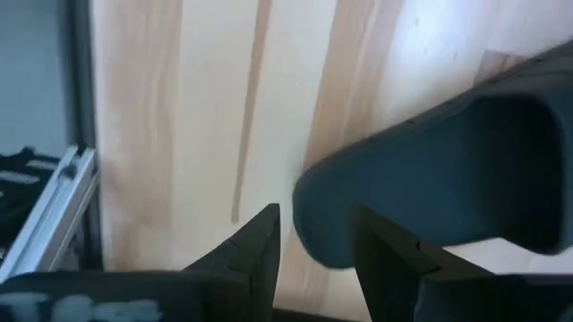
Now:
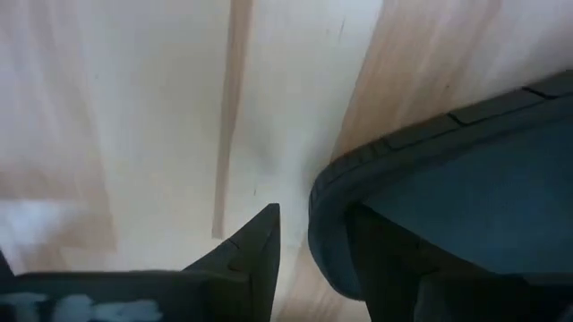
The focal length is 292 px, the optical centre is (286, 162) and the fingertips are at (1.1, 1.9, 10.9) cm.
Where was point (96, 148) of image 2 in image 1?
[173, 154]
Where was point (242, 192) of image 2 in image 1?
[252, 185]
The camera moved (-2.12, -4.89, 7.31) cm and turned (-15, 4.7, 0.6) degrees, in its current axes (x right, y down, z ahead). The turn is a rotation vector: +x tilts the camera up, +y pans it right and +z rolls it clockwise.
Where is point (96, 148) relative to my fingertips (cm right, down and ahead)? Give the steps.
Same point in image 1: (173, 154)
Lens distortion: small
With the camera's turn undone = (173, 154) rotated by (15, -4.7, -0.6) degrees = (138, 75)
Shift in y = 75 - 148 = -73 px
Pixels from centre = 75 - 162 = -87 px
Depth = (focal length * move down - pixels from centre * move ahead) / shift = (292 * (-4.89) - (-87) * 7.31) / (-73) = (-1427.88 - (-635.97)) / (-73) = -791.91 / (-73) = 10.8 cm
Right of the camera = (x - centre x) * depth / focal length = (96 - 286) * 10.8 / 292 = -7.0 cm
Down from the camera = (y - centre y) * depth / focal length = (148 - 162) * 10.8 / 292 = -0.5 cm
Offset = (right, down, depth) - fingertips = (-7.0, -0.5, 10.8) - (1.1, 1.9, 10.9) = (-8.1, -2.4, -0.1) cm
Between the fingers? no
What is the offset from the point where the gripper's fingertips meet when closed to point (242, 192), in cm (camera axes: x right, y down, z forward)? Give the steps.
Same point in image 1: (252, 185)
Lens distortion: small
With the camera's turn undone = (252, 185) rotated by (15, -4.7, -0.6) degrees = (226, 108)
Shift in y = 108 - 192 = -84 px
Pixels from centre = 108 - 162 = -54 px
Depth = (focal length * move down - pixels from centre * move ahead) / shift = (292 * (-4.89) - (-54) * 7.31) / (-84) = (-1427.88 - (-394.74)) / (-84) = -1033.14 / (-84) = 12.3 cm
Right of the camera = (x - centre x) * depth / focal length = (242 - 286) * 12.3 / 292 = -1.9 cm
Down from the camera = (y - centre y) * depth / focal length = (192 - 162) * 12.3 / 292 = 1.3 cm
Offset = (right, down, depth) - fingertips = (-1.9, 1.3, 12.3) - (1.1, 1.9, 10.9) = (-3.0, -0.6, 1.4) cm
Between the fingers? no
